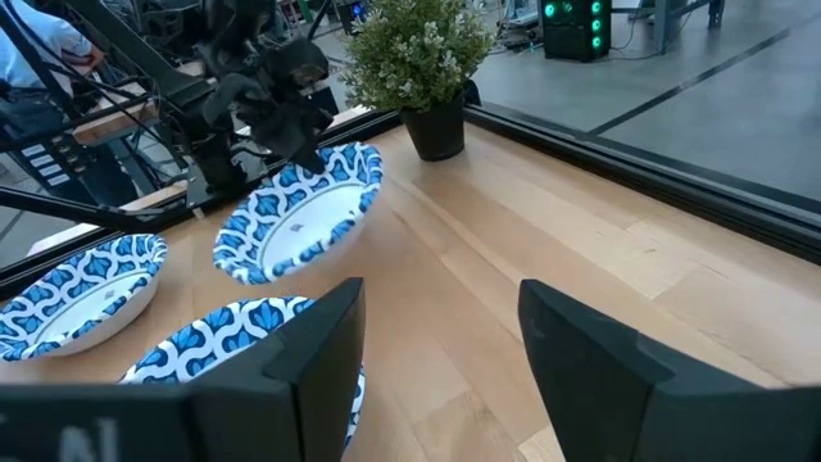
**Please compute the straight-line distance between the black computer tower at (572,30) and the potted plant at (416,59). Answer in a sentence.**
The segment joining the black computer tower at (572,30) and the potted plant at (416,59) has a length of 355.3 cm.

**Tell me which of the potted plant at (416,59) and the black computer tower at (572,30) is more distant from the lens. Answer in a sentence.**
Between the potted plant at (416,59) and the black computer tower at (572,30), the object deeper in the scene is the black computer tower.

